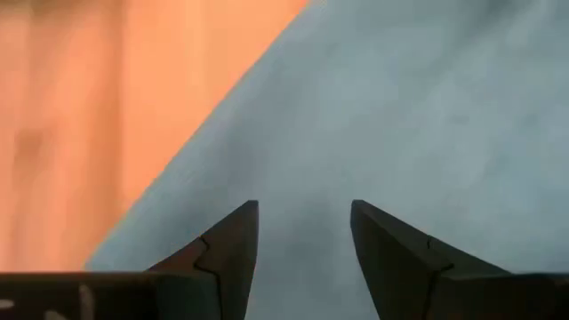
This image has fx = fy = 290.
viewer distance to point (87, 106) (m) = 0.14
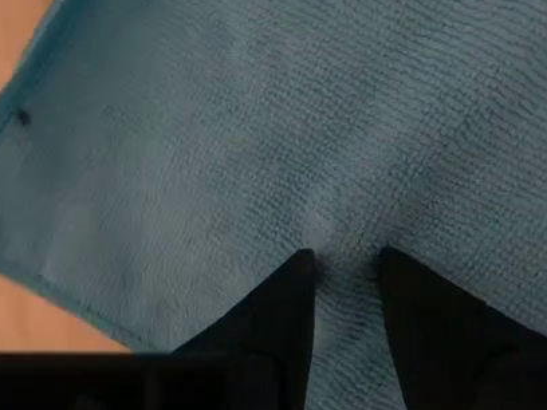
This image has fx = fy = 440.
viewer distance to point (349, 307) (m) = 0.11
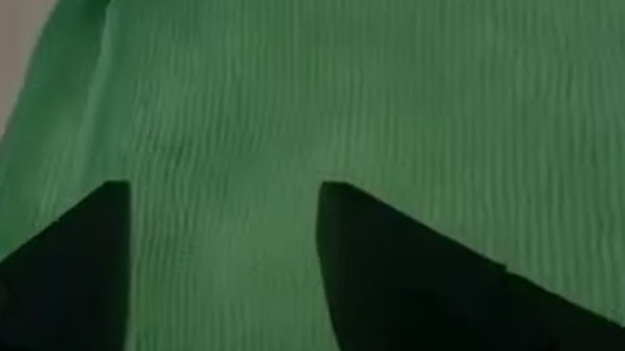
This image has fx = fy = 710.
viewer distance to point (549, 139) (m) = 0.18
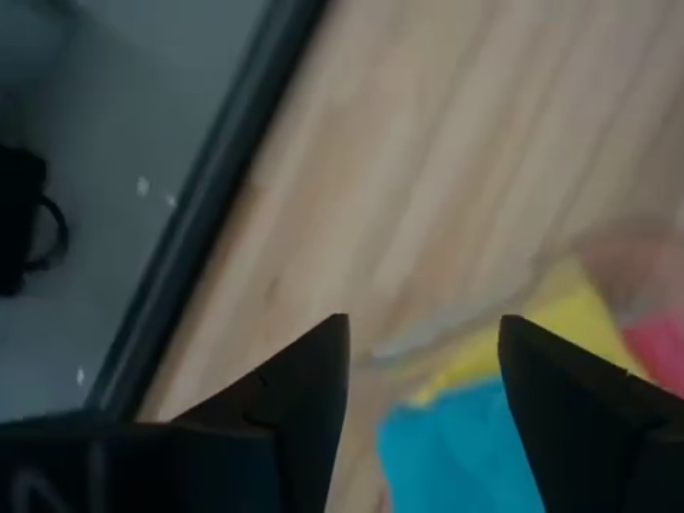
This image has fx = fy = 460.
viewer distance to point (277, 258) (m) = 0.34
